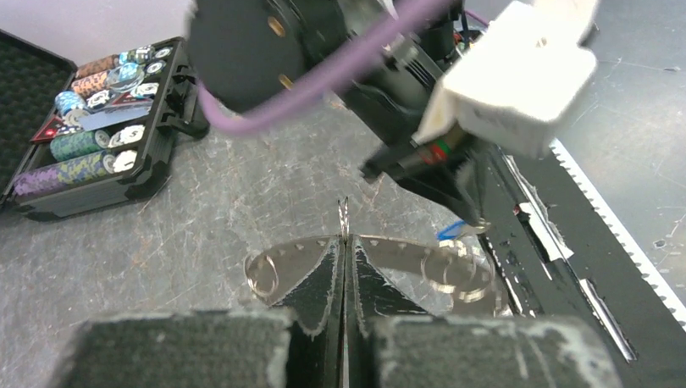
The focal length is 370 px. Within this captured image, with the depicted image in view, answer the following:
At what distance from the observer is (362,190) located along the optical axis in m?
0.448

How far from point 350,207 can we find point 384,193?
4.4cm

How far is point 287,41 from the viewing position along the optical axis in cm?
14.4

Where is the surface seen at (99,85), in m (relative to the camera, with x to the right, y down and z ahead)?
(-0.405, -0.180, 0.616)

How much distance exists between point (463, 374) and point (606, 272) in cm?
38.2

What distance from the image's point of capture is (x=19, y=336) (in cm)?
43.8

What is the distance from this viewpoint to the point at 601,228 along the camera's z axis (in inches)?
13.82

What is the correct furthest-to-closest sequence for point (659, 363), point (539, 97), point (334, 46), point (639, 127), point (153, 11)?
1. point (153, 11)
2. point (639, 127)
3. point (659, 363)
4. point (334, 46)
5. point (539, 97)

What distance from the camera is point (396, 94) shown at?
0.677 feet

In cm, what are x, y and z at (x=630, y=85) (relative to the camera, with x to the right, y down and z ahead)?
(35.7, -13.4, 44.3)

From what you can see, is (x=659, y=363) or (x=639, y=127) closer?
(x=659, y=363)

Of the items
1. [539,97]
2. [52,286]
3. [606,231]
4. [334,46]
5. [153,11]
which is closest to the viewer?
[539,97]

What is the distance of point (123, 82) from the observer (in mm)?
606

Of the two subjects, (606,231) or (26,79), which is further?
(26,79)

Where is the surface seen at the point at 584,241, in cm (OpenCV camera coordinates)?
(23.5, 4.6, 34.7)

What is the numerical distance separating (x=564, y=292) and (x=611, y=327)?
0.140 feet

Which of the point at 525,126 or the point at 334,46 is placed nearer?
the point at 525,126

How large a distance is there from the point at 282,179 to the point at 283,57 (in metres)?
0.346

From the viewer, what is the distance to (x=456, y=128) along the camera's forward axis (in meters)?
0.176

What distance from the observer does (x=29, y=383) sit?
400mm

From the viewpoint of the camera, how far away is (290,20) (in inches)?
5.60

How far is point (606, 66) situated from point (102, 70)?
2.589ft

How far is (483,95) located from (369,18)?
9.1 cm
